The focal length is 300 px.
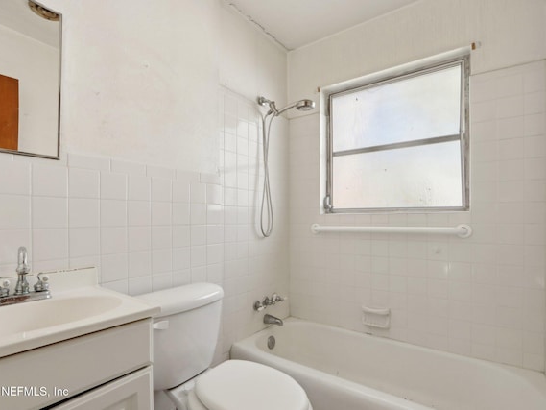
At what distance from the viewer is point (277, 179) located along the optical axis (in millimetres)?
2202

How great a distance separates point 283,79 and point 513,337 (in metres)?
2.11

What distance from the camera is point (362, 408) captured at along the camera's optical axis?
1.25m

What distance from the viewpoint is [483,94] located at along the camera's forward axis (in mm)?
1610

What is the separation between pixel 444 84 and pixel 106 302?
204 centimetres

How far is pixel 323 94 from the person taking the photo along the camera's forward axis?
2229 mm

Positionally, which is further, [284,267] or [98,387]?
[284,267]

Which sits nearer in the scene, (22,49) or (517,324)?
(22,49)

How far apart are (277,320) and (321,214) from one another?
78 centimetres

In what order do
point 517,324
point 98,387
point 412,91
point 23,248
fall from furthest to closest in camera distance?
point 412,91 → point 517,324 → point 23,248 → point 98,387

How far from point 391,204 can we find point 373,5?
3.98 feet

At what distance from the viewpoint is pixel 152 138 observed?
4.48 ft

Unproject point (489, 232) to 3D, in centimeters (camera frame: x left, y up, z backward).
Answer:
(-113, -14, -158)

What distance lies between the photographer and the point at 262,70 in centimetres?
207

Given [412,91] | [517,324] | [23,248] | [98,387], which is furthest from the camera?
[412,91]

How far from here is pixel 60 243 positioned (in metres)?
1.07

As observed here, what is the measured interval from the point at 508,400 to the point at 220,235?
5.29ft

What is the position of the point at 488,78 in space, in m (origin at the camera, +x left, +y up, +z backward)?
(-1.13, 0.66, -1.60)

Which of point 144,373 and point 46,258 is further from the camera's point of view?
point 46,258

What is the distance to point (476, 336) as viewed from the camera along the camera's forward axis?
5.33ft

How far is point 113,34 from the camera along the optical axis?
4.05ft

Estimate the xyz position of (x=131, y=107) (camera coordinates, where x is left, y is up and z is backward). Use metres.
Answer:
(0.61, 0.42, -1.29)

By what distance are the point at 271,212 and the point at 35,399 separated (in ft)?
5.22
